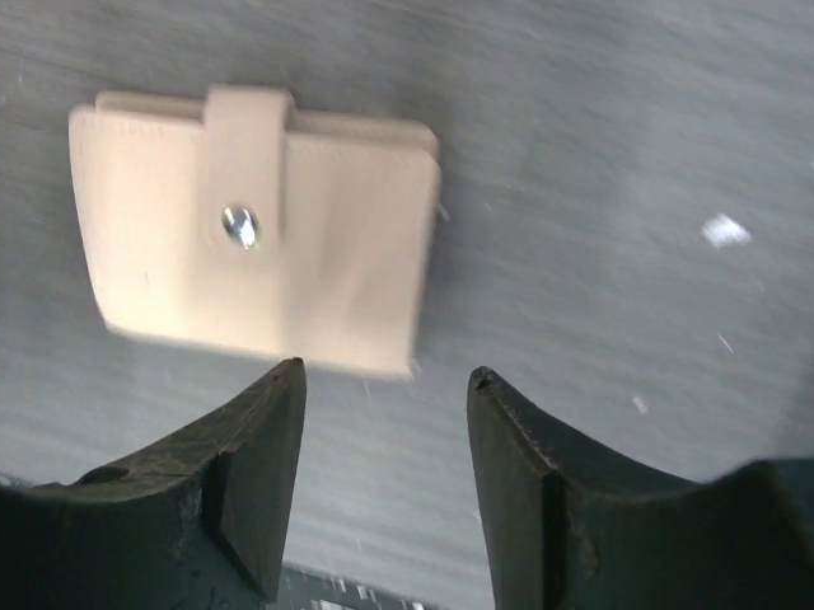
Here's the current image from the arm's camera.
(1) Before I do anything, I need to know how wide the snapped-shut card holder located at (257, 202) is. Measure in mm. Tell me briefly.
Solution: Probably around 105 mm.
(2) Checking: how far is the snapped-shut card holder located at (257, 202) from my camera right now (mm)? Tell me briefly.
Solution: Around 152 mm.
